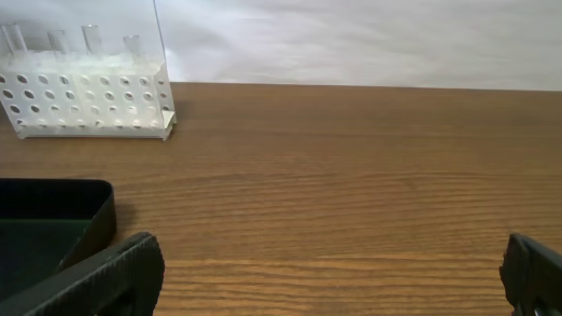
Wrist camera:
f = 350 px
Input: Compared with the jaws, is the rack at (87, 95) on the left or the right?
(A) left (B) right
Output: (A) left
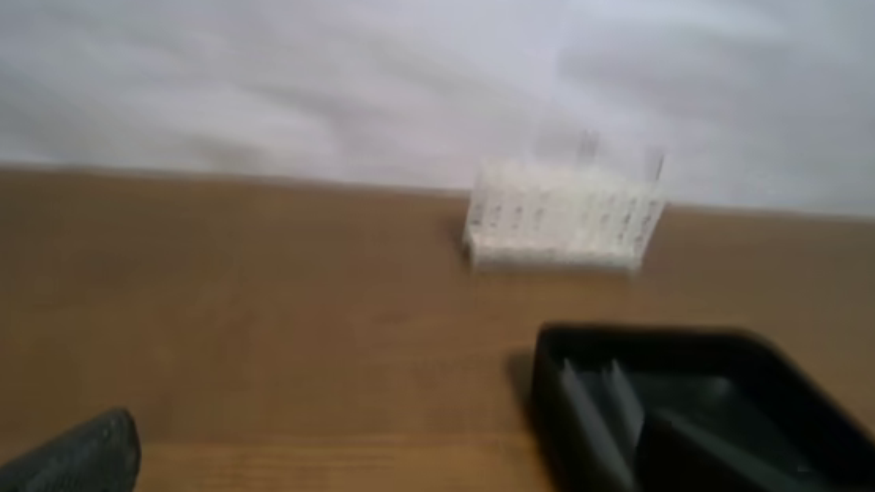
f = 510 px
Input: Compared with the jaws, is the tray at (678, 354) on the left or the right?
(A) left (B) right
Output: (B) right
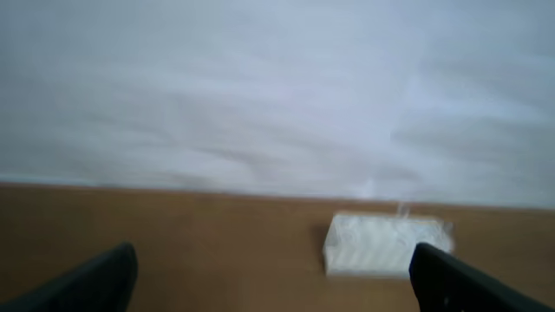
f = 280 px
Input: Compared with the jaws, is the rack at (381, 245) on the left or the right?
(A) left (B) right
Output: (B) right
